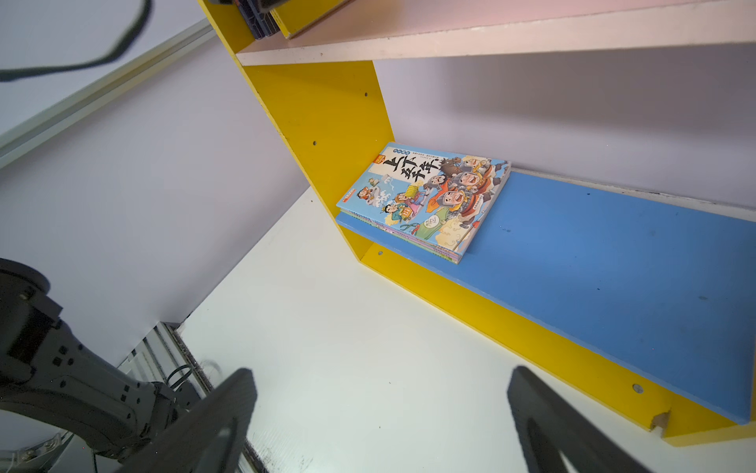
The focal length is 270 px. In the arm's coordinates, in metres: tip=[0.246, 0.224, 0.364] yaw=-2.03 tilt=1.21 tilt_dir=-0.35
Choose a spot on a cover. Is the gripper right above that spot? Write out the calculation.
Cover: at (423, 194)
Going straight down, the gripper lands at: (454, 461)
Error right in the image ≈ 0.019 m (as if seen from straight overhead; perspective puts the point's pixel left of the landing spot)
Error up in the image ≈ 0.297 m
Image right, in the arm's axes = (cos(yaw), sin(yaw)) = (cos(-2.03), sin(-2.03)) = (-0.443, -0.896)
Image up, in the arm's axes = (-sin(yaw), cos(yaw)) = (0.896, -0.443)
Move = error right × image right + error up × image up = 0.019 × (-0.443, -0.896) + 0.297 × (0.896, -0.443) = (0.258, -0.149) m
Goal = tip + move = (0.246, 0.224) + (0.258, -0.149) = (0.504, 0.075) m
Length of the move = √(0.258² + (-0.149)²) = 0.298 m
Lined up (within 0.02 m)? 0.298 ≥ 0.02, so no
